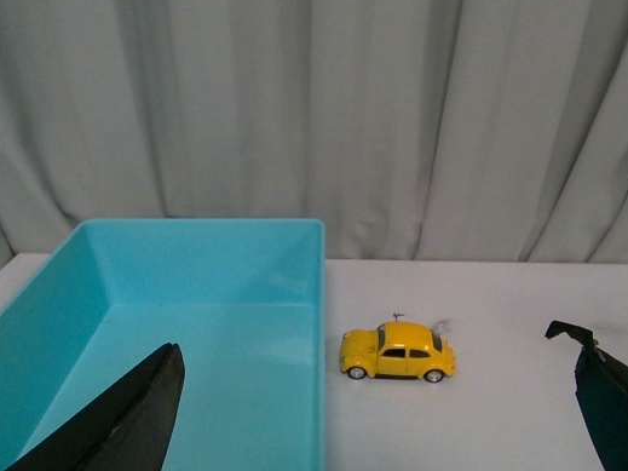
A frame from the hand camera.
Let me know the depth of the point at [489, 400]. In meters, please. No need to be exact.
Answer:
Approx. 0.42 meters
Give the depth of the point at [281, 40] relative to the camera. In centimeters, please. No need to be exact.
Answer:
Approx. 46 centimeters
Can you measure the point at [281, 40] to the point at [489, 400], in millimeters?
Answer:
Approx. 378 millimeters
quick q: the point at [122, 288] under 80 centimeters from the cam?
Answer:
Yes
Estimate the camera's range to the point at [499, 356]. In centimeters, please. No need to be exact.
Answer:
Approx. 46 centimeters
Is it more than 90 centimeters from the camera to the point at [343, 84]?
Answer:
No
